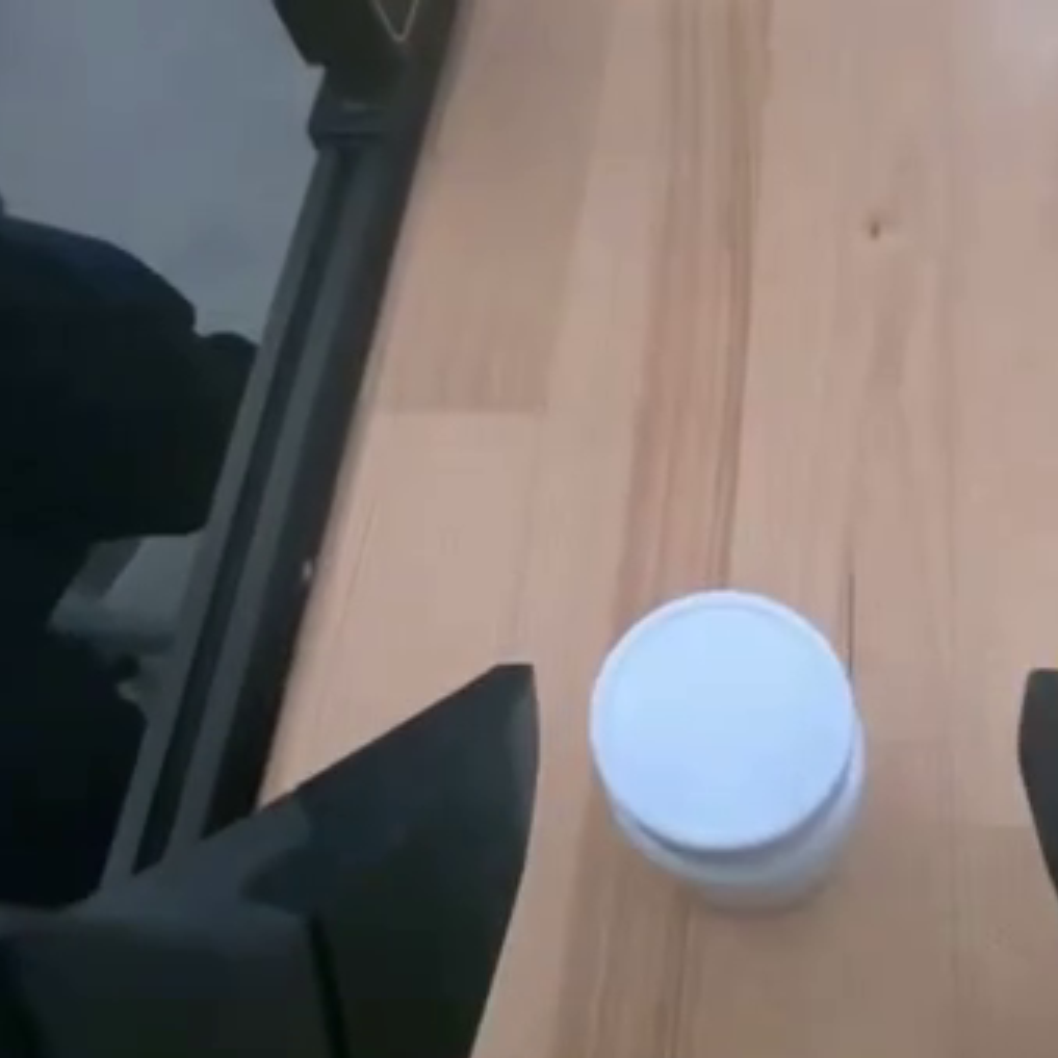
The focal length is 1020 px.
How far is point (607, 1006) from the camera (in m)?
0.187
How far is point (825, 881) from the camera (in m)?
0.192
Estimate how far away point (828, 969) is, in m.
0.185
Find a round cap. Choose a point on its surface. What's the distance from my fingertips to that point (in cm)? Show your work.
Where the fingertips would meet: pixel (784, 738), depth ≈ 10.9 cm
Round cap: pixel (725, 719), depth ≈ 13.4 cm
Forward = object depth − fingertip depth = 13.4 − 10.9 = 2.5 cm
Right of the fingertips ≈ -0.5 cm
Down from the fingertips ≈ 0.2 cm
Total distance = √(forward² + right² + down²) = √(2.5² + (-0.5)² + 0.2²) = 2.6 cm
